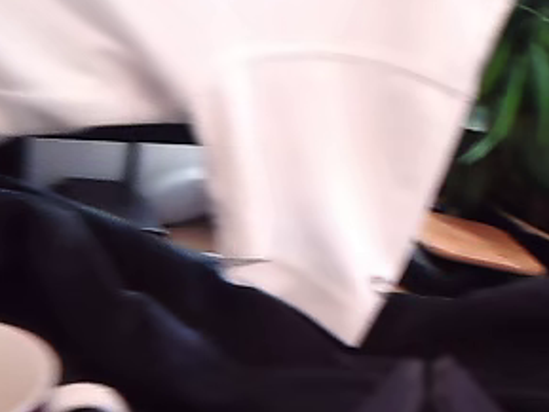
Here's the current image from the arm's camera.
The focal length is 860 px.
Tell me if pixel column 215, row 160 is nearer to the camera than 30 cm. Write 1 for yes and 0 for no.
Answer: 0
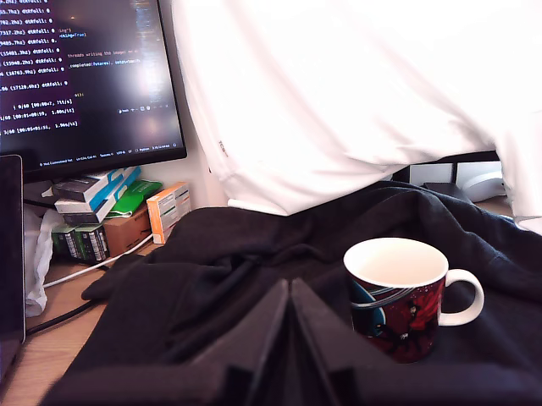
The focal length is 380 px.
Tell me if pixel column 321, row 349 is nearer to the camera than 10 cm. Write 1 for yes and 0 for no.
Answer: 1
